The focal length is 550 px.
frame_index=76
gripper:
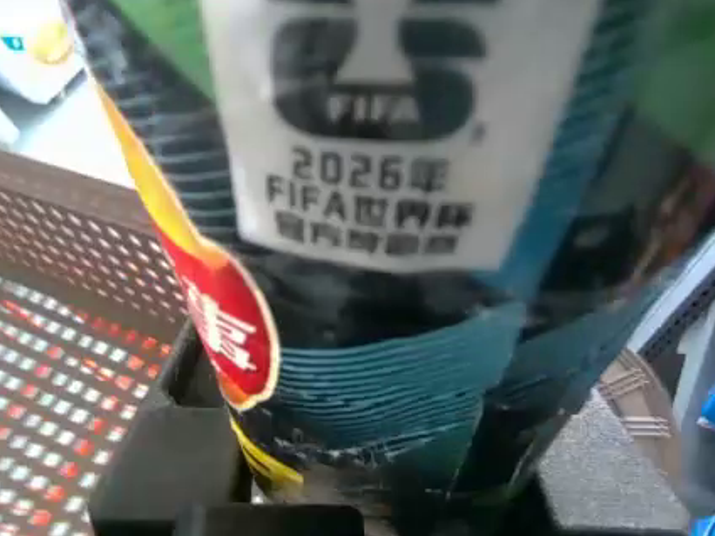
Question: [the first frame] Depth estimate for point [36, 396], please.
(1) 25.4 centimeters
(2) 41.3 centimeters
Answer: (1) 25.4 centimeters

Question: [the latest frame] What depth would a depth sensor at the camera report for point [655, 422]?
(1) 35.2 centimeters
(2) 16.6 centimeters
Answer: (2) 16.6 centimeters

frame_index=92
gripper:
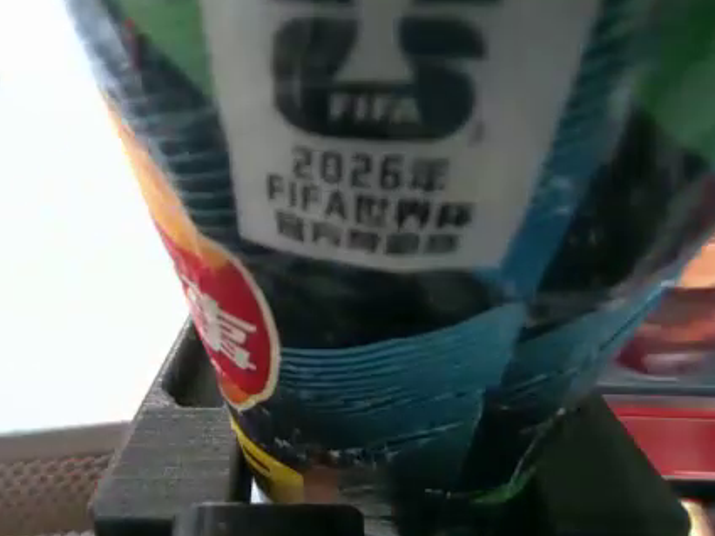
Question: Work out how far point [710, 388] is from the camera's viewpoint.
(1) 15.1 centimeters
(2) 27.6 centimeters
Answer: (2) 27.6 centimeters

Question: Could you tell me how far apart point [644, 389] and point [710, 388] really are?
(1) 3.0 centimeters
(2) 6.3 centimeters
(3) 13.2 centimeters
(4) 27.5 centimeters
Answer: (1) 3.0 centimeters

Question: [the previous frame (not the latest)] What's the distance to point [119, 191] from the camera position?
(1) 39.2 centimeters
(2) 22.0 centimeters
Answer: (2) 22.0 centimeters

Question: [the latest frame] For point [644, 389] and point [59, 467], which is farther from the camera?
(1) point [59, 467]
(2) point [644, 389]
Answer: (1) point [59, 467]

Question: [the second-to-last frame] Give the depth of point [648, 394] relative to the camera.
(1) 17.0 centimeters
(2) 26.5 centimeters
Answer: (1) 17.0 centimeters

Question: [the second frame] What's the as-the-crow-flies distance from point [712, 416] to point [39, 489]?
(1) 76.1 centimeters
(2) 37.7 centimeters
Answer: (2) 37.7 centimeters

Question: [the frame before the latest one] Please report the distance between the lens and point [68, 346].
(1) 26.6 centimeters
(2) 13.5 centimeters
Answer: (1) 26.6 centimeters

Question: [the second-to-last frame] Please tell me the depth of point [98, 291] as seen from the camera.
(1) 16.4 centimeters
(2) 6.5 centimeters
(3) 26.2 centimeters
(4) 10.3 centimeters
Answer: (3) 26.2 centimeters

